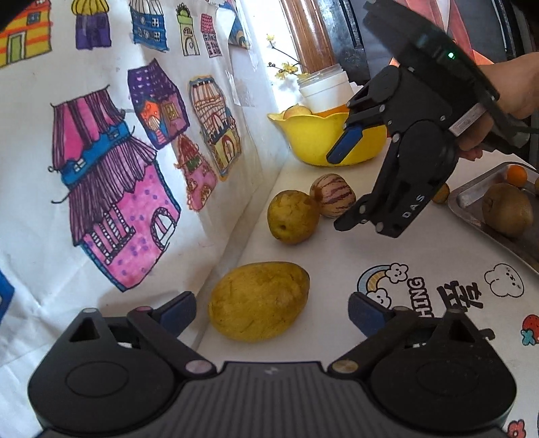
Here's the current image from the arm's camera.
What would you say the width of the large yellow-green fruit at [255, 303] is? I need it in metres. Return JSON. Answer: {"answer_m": 0.063}
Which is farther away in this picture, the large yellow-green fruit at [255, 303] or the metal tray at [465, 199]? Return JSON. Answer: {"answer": "metal tray"}
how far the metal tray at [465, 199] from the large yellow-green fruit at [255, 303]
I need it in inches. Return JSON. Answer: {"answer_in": 10.2}
